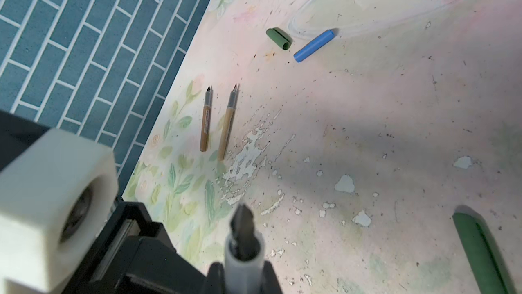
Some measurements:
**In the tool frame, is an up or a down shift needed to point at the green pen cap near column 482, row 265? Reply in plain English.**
To aim directly at the green pen cap near column 482, row 265, the end effector must shift, in its own frame, down.

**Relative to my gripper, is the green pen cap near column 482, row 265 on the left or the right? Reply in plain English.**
The lateral correction needed for the green pen cap near column 482, row 265 is to the right.

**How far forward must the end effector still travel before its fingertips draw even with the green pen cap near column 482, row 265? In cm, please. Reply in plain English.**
To be level with the green pen cap near column 482, row 265, the gripper must still advance 6.5 centimeters.

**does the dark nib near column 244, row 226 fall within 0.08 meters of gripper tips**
Yes.

